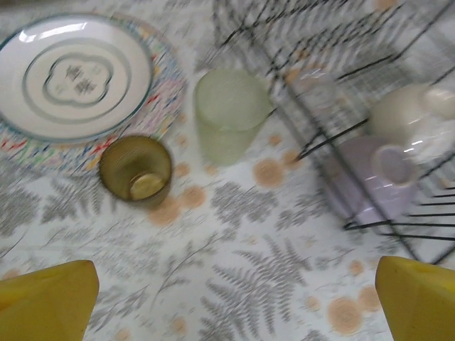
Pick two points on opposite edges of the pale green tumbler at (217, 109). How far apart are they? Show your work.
Real size: about 7.2 cm
Opposite edges: (195, 95), (256, 134)
Size in the image = sqrt((256 - 195)^2 + (134 - 95)^2) = 72 px
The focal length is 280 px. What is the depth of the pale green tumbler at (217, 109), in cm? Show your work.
Depth = focal length * real size / size in the image = 280 * 7.2 / 72 = 28.0 cm
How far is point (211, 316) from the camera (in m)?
0.307
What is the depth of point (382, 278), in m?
0.090
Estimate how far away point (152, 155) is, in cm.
31.8
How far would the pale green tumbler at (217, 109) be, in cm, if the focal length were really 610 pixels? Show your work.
Depth = focal length * real size / size in the image = 610 * 7.2 / 72 = 61.0 cm
